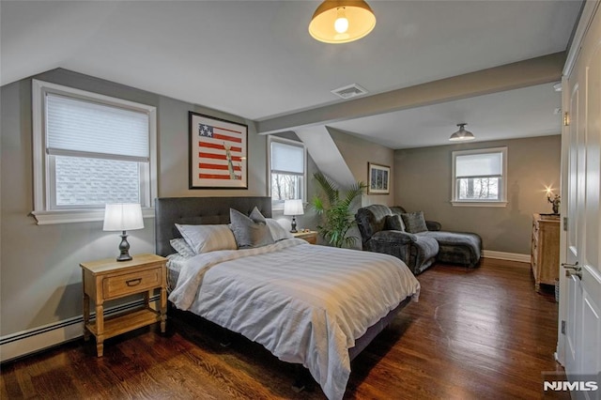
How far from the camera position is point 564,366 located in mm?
2074

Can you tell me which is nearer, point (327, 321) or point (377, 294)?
point (327, 321)

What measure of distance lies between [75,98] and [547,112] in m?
5.41

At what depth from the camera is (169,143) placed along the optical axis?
3217 mm

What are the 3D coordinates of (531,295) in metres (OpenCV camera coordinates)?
(2.89, 1.19, 3.60)

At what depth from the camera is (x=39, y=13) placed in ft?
4.41

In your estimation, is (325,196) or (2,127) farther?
(325,196)

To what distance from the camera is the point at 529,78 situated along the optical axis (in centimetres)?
226

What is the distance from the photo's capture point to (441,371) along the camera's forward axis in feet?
6.79

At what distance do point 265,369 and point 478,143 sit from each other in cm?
599

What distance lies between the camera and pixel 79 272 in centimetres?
257

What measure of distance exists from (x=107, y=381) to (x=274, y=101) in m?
2.94

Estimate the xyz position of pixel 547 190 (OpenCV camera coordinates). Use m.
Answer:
(4.51, -0.18, 5.25)

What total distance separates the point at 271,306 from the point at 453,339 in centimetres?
173

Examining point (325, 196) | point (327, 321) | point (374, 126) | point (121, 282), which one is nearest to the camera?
point (327, 321)

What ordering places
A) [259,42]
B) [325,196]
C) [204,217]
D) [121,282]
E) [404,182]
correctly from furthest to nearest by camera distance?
[404,182], [325,196], [204,217], [121,282], [259,42]

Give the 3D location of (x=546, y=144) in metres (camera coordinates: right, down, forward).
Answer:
(4.50, -1.02, 5.26)

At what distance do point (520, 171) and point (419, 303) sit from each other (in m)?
3.96

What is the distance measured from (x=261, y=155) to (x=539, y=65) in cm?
321

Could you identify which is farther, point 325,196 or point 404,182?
point 404,182

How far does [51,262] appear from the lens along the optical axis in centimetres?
242

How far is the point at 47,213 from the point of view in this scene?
2.37 m

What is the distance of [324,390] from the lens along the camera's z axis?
1.64 meters
